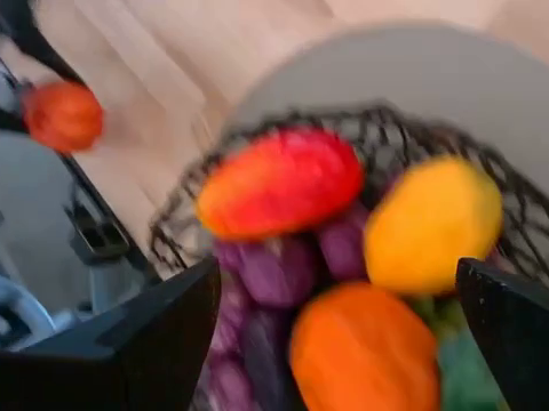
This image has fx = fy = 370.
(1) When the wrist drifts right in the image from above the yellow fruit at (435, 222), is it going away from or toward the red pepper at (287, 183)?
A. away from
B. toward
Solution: A. away from
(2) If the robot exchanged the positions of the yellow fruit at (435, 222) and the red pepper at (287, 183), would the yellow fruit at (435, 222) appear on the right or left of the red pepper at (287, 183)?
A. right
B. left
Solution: B. left
